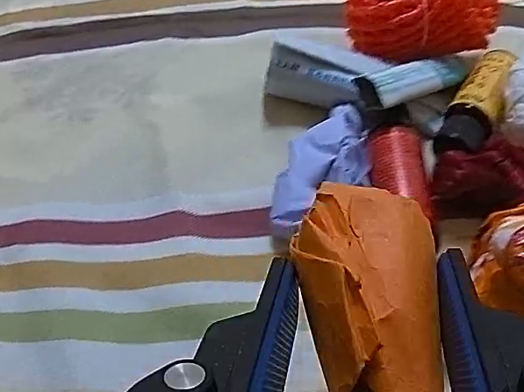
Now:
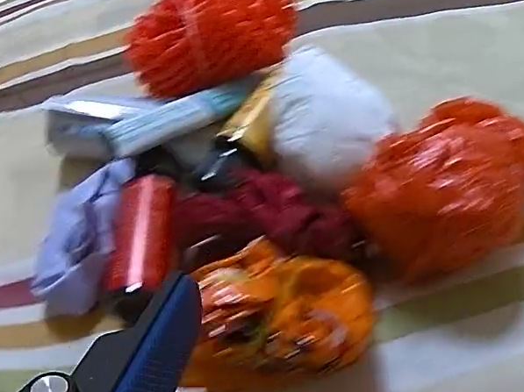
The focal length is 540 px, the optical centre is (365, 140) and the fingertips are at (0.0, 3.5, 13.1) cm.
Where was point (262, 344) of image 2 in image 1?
out of view
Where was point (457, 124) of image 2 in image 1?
out of view
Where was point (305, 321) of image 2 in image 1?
out of view
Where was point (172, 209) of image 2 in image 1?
[426, 160]
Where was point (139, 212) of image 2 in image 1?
[401, 157]
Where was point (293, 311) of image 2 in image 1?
out of view
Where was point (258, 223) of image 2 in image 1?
[514, 182]
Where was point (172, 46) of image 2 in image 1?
[405, 13]
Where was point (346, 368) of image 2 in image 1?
out of view
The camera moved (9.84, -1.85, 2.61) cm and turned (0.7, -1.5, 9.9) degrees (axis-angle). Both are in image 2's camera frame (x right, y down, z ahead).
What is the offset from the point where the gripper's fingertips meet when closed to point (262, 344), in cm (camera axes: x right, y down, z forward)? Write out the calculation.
In image 1: out of view, so can't triangulate
Depth ≈ 12.5 cm
Right of the camera ≈ -2.5 cm
Down from the camera ≈ 5.0 cm
From the fingertips = (right, down, depth) - fingertips = (-2.5, 5.0, 12.5) - (0.0, 3.5, 13.1) = (-2.5, 1.5, -0.6) cm
Between the fingers? maybe
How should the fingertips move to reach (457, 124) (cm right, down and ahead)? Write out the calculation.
In image 1: out of view, so can't triangulate
Depth ≈ 17.1 cm
Right of the camera = (x - centre x) · depth / focal length = (457 - 365) · 17.1 / 540 = 2.9 cm
Down from the camera = (y - centre y) · depth / focal length = (124 - 140) · 17.1 / 540 = -0.5 cm
From the fingertips = (right, down, depth) - fingertips = (2.9, -0.5, 17.1) - (0.0, 3.5, 13.1) = (2.9, -4.0, 4.0) cm
Between the fingers? no
